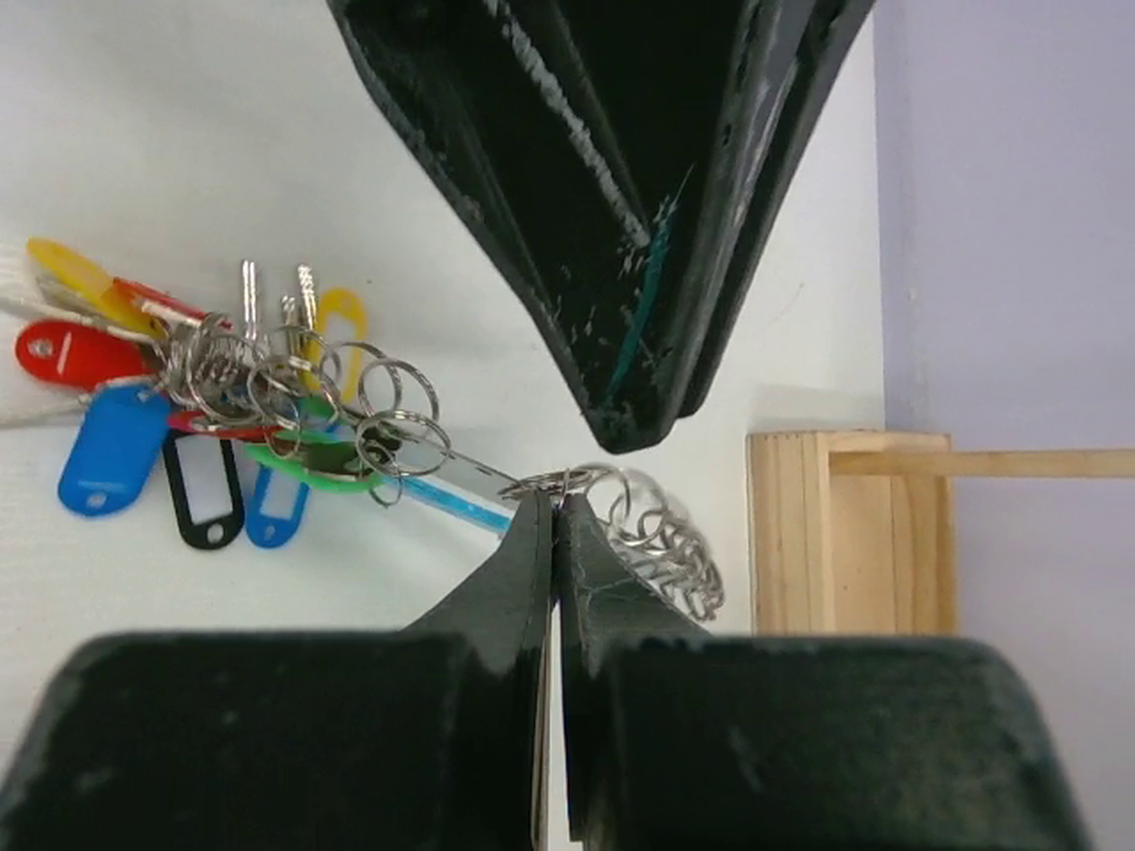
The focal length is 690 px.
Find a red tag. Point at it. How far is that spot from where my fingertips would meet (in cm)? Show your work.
Where the fingertips would meet: at (558, 506), depth ≈ 14.9 cm
Red tag: at (61, 353), depth ≈ 20.7 cm
Ahead = object depth - fingertip depth = 20.7 - 14.9 = 5.8 cm
Right of the fingertips ≈ -15.1 cm
Down from the fingertips ≈ -3.9 cm
Distance = sqrt(ahead^2 + right^2 + down^2) = sqrt(5.8^2 + (-15.1)^2 + (-3.9)^2) = 16.6 cm
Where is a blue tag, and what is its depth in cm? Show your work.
Pixel: (116, 451)
Opposite edges: (89, 516), (143, 384)
Span in the image = sqrt((143 - 89)^2 + (516 - 384)^2) = 143 px
Real span ≈ 4.3 cm
Depth = focal length * real span / span in the image = 690 * 4.3 / 143 = 20.7 cm
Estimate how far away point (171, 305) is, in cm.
22.3
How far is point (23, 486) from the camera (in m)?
0.21
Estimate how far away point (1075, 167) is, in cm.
54.5
